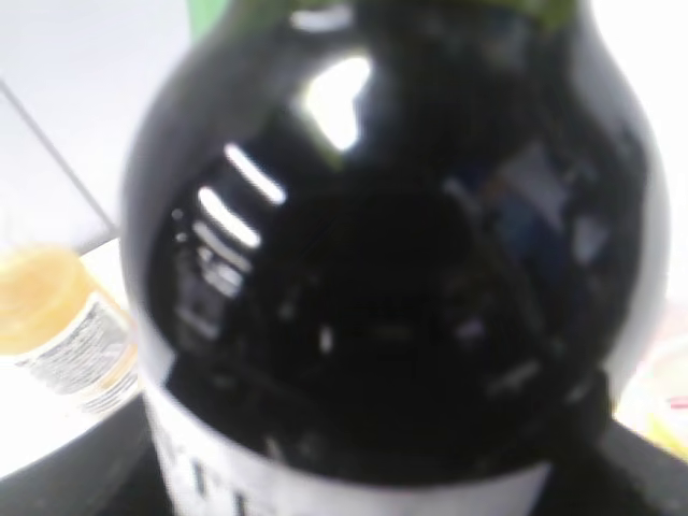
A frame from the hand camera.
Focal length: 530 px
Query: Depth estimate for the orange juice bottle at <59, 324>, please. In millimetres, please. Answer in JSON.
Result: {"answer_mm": 209}
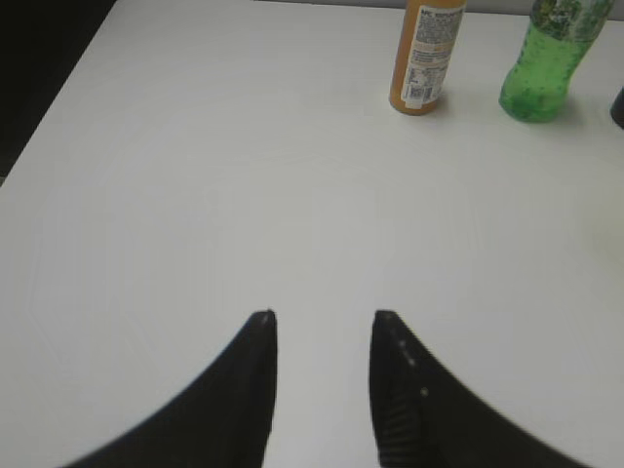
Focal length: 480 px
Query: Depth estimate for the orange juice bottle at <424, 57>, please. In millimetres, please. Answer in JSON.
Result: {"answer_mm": 442}
